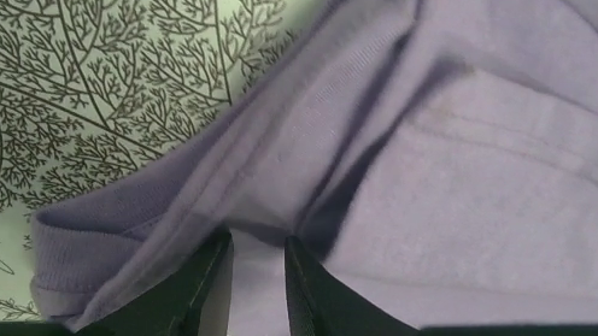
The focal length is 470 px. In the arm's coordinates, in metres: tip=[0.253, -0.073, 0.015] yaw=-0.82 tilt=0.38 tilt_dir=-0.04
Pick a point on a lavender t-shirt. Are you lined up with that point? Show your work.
Lavender t-shirt: at (460, 136)
Spot straight below the gripper: (252, 241)
Offset right in the image ≈ 0.063 m
Offset up in the image ≈ 0.033 m
Image right, in the arm's axes = (cos(yaw), sin(yaw)) = (cos(-0.82), sin(-0.82)) = (0.682, -0.731)
Image up, in the arm's axes = (-sin(yaw), cos(yaw)) = (0.731, 0.682)
Move = offset right × image right + offset up × image up = 0.063 × (0.682, -0.731) + 0.033 × (0.731, 0.682) = (0.067, -0.024) m
Target = tip + move = (0.253, -0.073) + (0.067, -0.024) = (0.320, -0.097) m
Distance to move = √(0.067² + (-0.024)²) = 0.071 m
Lined up (within 0.02 m)? 0.071 ≥ 0.02, so no
